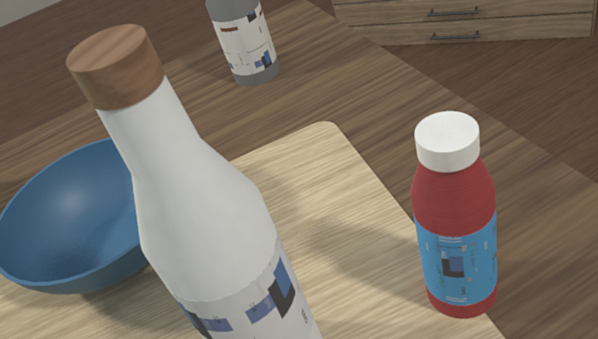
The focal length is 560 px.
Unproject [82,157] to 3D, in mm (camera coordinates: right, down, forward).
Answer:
(-191, -11, 489)

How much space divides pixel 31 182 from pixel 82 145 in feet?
0.419

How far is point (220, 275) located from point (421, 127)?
0.393ft

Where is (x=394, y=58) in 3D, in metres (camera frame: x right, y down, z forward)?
(0.097, -0.112, 0.562)

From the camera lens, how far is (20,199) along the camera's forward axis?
18.13 inches

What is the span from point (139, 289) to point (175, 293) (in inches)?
7.09

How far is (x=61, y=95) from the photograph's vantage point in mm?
2391

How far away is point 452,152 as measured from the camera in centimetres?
25.7

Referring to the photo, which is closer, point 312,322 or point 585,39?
point 312,322

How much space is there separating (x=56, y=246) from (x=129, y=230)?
0.201ft

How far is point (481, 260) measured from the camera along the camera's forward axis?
30.4 cm

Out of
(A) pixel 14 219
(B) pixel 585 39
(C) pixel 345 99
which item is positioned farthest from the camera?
(B) pixel 585 39

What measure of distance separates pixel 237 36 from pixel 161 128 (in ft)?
1.185

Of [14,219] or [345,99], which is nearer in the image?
[14,219]

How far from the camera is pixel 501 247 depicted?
37.1 centimetres

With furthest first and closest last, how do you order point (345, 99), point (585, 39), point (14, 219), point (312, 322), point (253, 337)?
point (585, 39), point (345, 99), point (14, 219), point (312, 322), point (253, 337)

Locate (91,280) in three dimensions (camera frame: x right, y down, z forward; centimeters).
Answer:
(-14.2, 7.6, 37.9)

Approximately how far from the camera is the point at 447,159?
0.852 ft

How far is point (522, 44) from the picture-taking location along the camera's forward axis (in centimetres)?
183.2

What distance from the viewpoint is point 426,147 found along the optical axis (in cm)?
26.2

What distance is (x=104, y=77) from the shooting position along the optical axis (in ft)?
0.618

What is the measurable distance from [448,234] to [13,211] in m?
0.352
